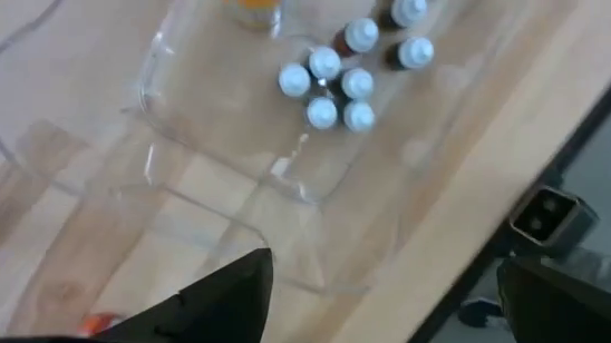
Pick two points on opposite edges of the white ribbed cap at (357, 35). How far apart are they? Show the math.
Actual size ≈ 1.9 cm
Edges: (345, 35), (378, 35)
Size in the image = 378 - 345 = 33 px
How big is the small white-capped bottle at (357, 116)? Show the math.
Actual size ≈ 1.9 cm
Edges: (343, 116), (375, 116)
Size in the image = 375 - 343 = 32 px
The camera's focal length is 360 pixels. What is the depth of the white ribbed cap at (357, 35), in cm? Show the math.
Distance from the camera = focal length × actual size / size in the image = 360 × 1.9 / 33 = 20.7 cm
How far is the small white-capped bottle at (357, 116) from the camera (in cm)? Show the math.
Distance from the camera = focal length × actual size / size in the image = 360 × 1.9 / 32 = 21.4 cm
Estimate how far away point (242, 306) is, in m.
0.081
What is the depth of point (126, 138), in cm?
22.6
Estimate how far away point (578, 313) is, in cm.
7.4
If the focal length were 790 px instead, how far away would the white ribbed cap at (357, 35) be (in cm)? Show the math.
Distance from the camera = focal length × actual size / size in the image = 790 × 1.9 / 33 = 45.5 cm
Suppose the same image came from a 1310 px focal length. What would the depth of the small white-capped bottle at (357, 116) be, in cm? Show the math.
Distance from the camera = focal length × actual size / size in the image = 1310 × 1.9 / 32 = 77.8 cm
